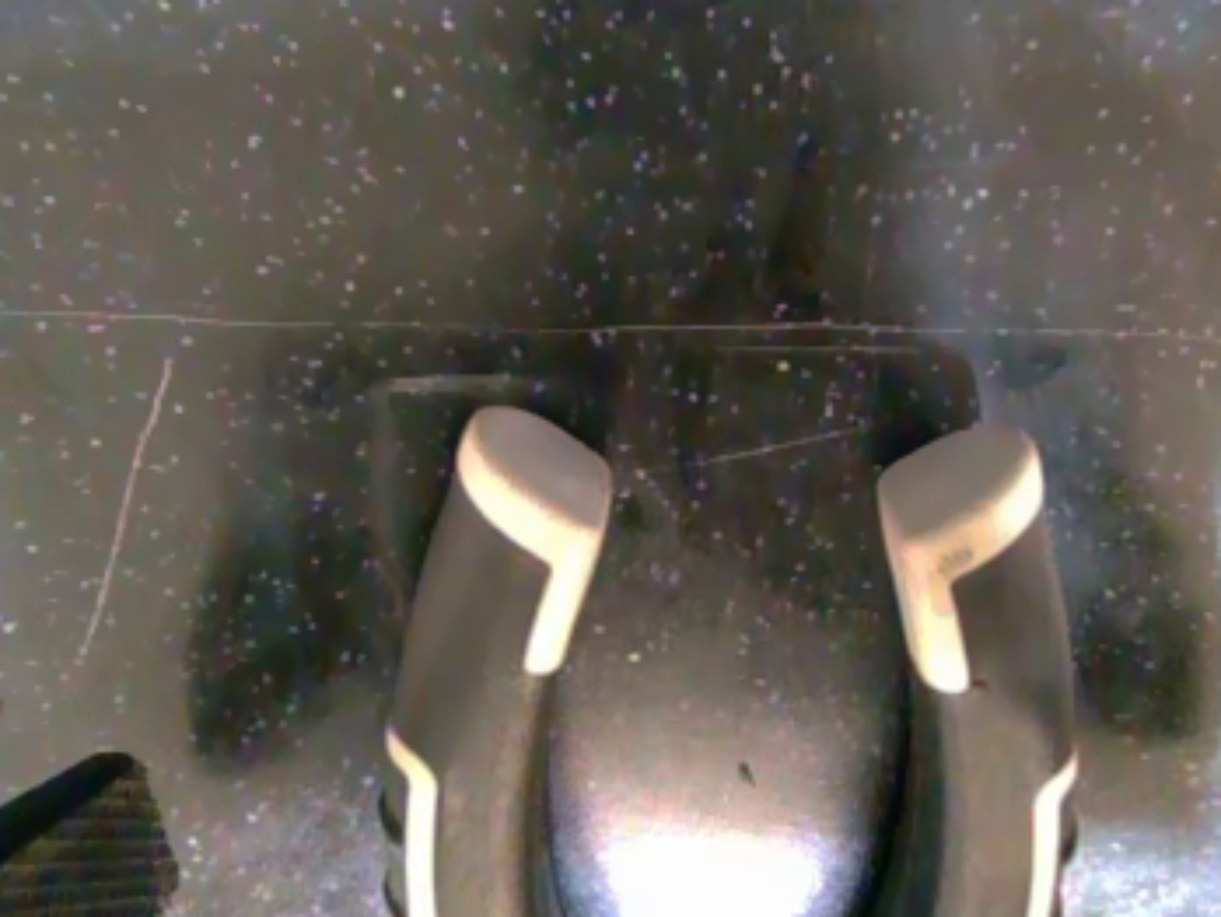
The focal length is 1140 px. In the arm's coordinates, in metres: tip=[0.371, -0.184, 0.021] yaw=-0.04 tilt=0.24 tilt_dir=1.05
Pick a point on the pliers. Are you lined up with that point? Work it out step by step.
Pliers: pixel (505, 701)
Spot straight below the gripper: (681, 772)
Gap right in the picture ≈ -0.014 m
Gap up in the picture ≈ 0.016 m
Picture right, in the arm's axes = (cos(yaw), sin(yaw)) = (cos(-0.04), sin(-0.04)) = (0.999, -0.040)
Picture up, in the arm's axes = (-sin(yaw), cos(yaw)) = (0.040, 0.999)
Move = gap right * picture right + gap up * picture up = -0.014 * (0.999, -0.040) + 0.016 * (0.040, 0.999) = (-0.013, 0.017) m
Target = tip + move = (0.371, -0.184) + (-0.013, 0.017) = (0.358, -0.167) m
Length of the move = sqrt((-0.013)^2 + 0.017^2) = 0.021 m
Lined up (within 0.02 m)? 0.021 >= 0.02, so no
